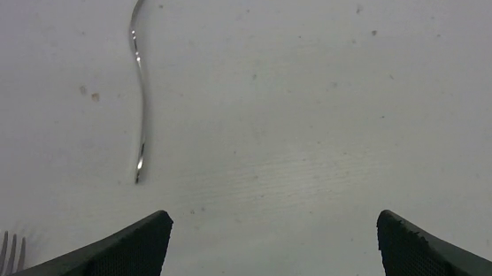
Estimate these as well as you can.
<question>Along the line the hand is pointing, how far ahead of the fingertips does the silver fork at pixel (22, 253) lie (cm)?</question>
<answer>approx. 5.0 cm</answer>
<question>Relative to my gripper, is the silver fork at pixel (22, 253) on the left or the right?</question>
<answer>left</answer>
